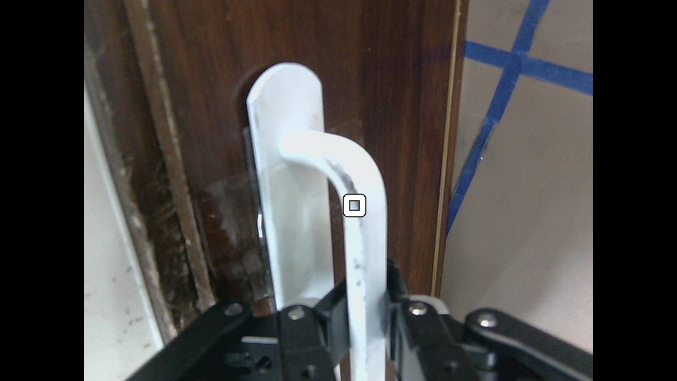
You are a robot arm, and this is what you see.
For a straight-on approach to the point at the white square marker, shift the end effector 0.008 metres left and 0.042 metres up.
